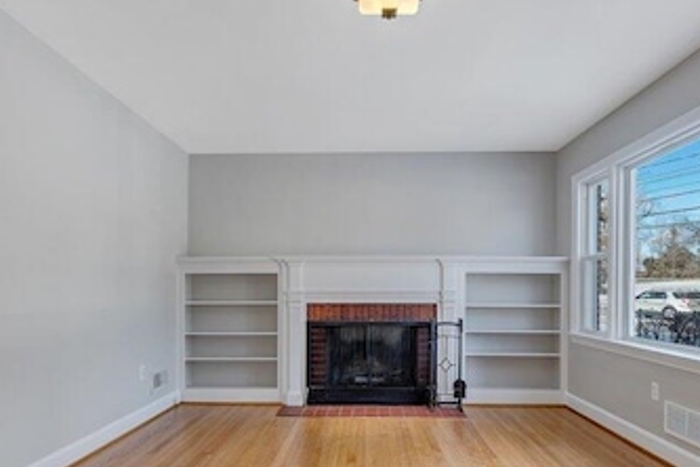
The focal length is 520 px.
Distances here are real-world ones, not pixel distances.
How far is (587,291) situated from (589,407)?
103 cm

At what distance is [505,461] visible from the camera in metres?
3.17

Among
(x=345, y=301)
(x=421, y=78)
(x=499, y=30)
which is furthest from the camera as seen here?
(x=345, y=301)

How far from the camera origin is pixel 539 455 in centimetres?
329

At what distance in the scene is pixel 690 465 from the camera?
2.82m

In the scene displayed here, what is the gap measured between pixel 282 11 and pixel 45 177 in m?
1.64

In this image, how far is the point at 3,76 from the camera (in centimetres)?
278

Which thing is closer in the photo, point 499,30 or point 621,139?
point 499,30

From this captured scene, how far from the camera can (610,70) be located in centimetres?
338

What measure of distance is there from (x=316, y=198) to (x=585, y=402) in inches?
124

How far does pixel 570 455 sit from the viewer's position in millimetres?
3277

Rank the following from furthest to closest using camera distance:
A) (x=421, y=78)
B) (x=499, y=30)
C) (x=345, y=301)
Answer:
1. (x=345, y=301)
2. (x=421, y=78)
3. (x=499, y=30)

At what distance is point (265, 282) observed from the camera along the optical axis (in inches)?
205

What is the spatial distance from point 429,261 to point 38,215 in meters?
3.19

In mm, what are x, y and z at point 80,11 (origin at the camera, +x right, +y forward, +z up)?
(-1319, 2755, 1066)

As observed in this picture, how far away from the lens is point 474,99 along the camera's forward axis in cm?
390

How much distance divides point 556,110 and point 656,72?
0.80m

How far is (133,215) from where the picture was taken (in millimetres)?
4182

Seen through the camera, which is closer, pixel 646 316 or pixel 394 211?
pixel 646 316

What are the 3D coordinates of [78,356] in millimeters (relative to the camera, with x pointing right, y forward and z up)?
(-1724, 3292, -803)

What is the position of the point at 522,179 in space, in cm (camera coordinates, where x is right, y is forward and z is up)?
(174, 528, 50)

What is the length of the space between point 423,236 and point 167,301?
254 cm
